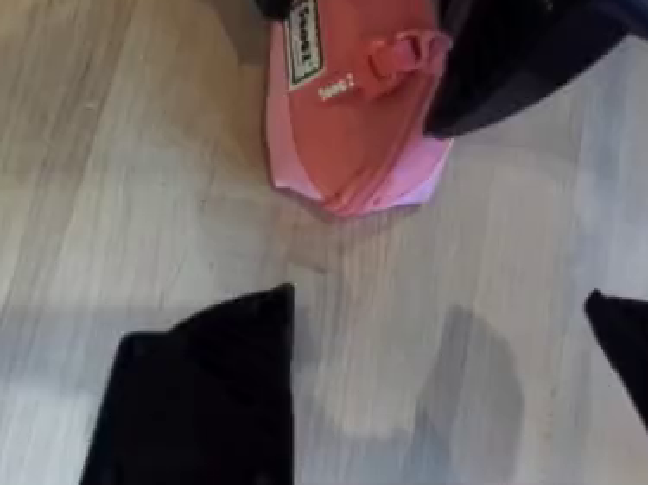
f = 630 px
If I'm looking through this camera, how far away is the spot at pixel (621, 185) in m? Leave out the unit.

0.336

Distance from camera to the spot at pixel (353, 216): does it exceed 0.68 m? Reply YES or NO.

NO

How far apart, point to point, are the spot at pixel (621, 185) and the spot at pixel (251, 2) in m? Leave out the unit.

0.209

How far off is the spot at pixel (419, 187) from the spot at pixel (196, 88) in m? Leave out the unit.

0.109

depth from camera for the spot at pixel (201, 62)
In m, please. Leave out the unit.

0.287

